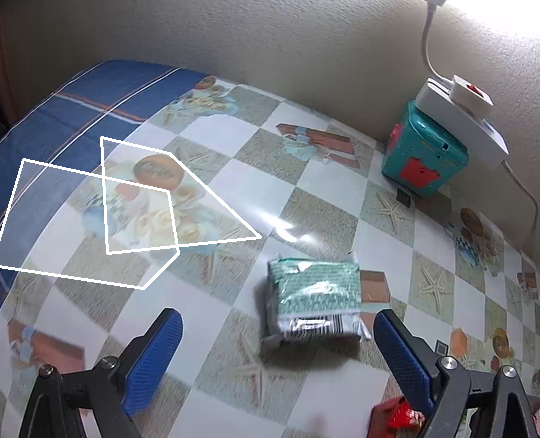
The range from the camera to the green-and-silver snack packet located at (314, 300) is 14 centimetres.
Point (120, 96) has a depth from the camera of 27 centimetres.
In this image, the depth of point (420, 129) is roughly 20 centimetres.
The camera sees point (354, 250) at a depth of 20 centimetres.
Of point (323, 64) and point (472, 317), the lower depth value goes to point (472, 317).
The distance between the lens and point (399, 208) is 24 centimetres.
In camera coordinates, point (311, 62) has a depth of 26 centimetres.
